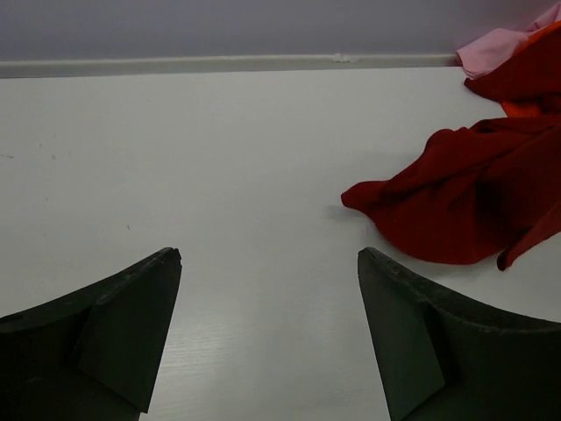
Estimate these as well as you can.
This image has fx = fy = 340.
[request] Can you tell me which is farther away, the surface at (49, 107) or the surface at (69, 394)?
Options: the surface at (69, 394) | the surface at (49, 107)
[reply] the surface at (49, 107)
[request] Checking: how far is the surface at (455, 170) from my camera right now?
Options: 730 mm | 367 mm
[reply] 367 mm
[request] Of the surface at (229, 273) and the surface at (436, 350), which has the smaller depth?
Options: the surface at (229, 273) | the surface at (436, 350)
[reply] the surface at (436, 350)
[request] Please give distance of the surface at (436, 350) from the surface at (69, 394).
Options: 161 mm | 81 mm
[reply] 81 mm
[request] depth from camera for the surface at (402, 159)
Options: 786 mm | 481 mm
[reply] 481 mm
